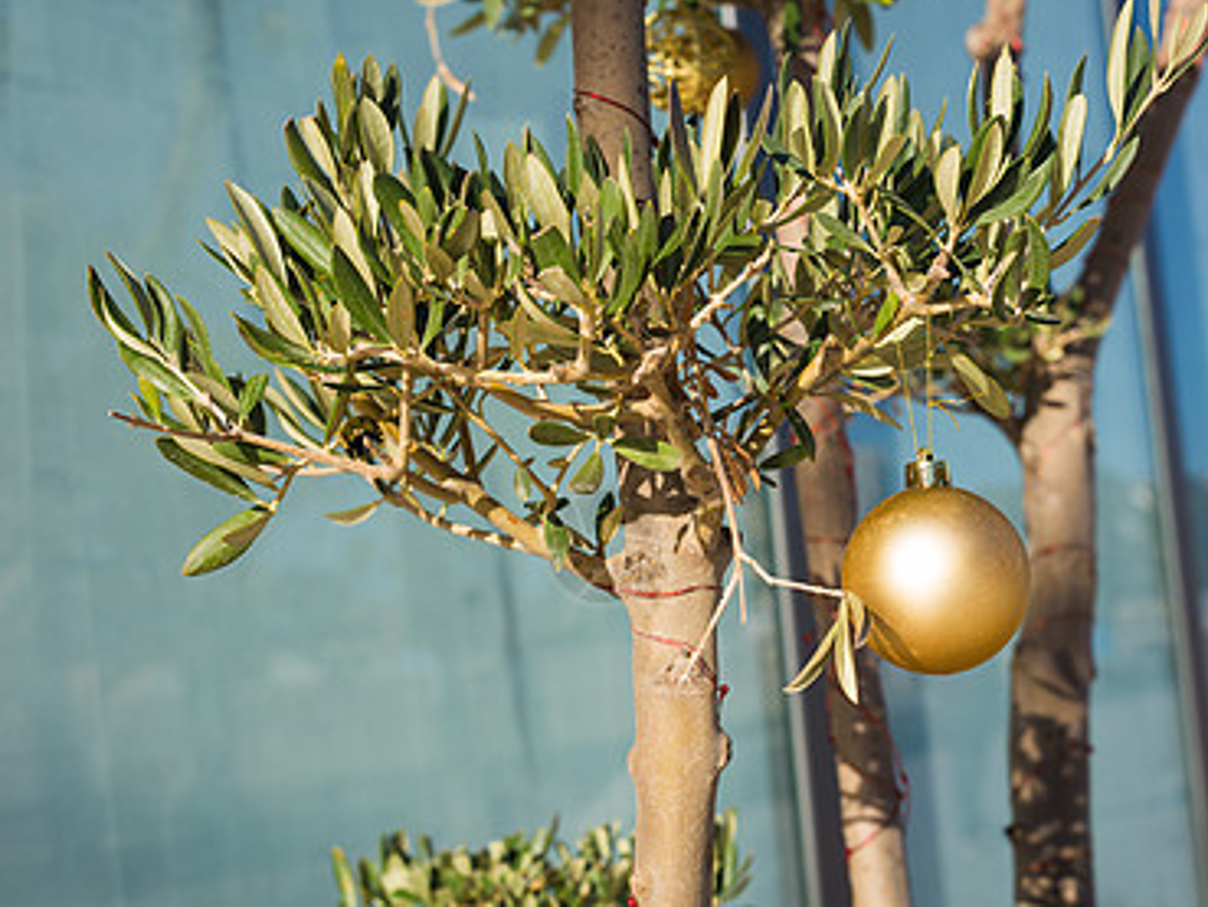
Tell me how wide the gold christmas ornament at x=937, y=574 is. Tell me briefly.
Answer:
For the gold christmas ornament at x=937, y=574, the width is 0.078 meters.
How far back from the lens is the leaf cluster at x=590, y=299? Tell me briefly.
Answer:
The leaf cluster at x=590, y=299 lies at roughly 0.851 meters from the camera.
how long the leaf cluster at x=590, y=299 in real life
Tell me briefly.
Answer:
Measured end to end, the leaf cluster at x=590, y=299 is approximately 0.431 meters.
